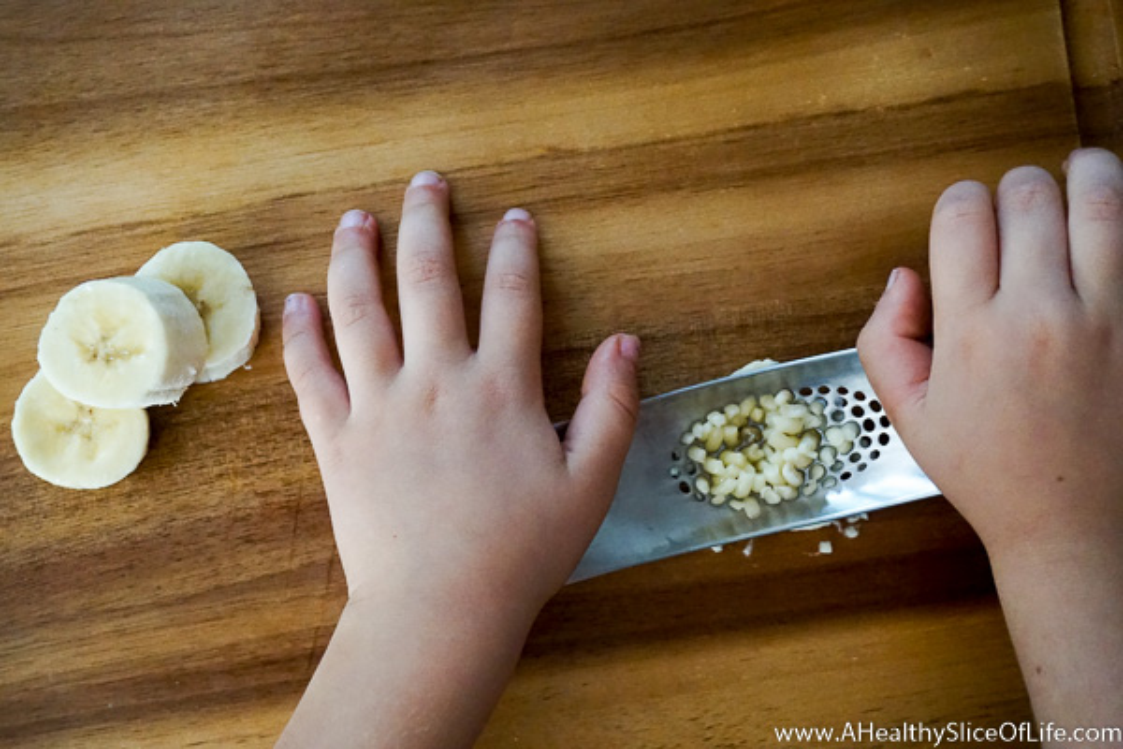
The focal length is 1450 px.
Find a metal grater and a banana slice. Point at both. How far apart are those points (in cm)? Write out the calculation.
Metal grater: at (700, 525), depth: about 36.6 cm
Banana slice: at (122, 343), depth: about 36.5 cm
Difference across the image: about 15.2 cm
Depth difference = 36.6 - 36.5 = 0.1 cm
Total distance = sqrt(difference across the image^2 + depth difference^2) = sqrt(15.2^2 + 0.1^2) = 15.2 cm
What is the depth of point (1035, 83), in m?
0.371
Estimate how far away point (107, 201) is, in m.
0.386
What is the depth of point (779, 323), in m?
0.372
